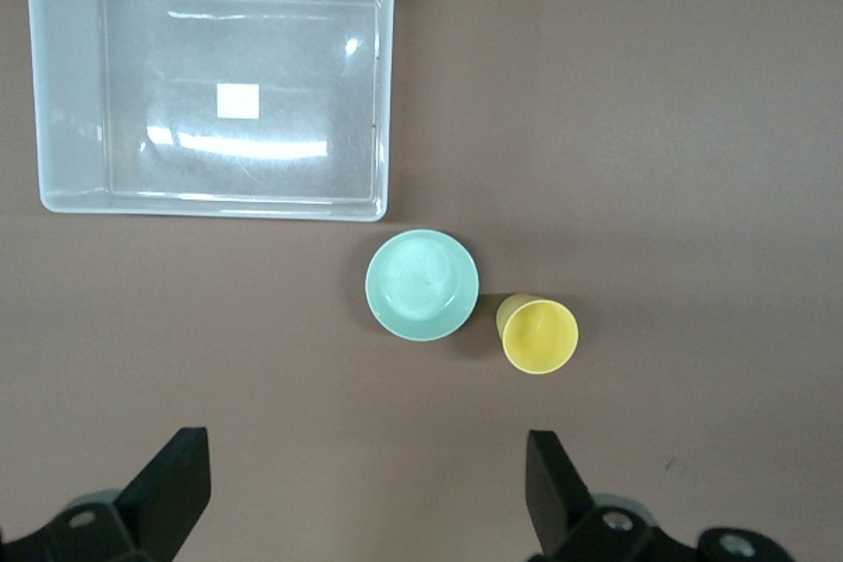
What distance lies between the mint-green bowl @ column 422, row 274 and the tips of the gripper?
0.448 m.
the yellow cup @ column 538, row 329 less than 0.67 m from the end effector fingertips
Yes.
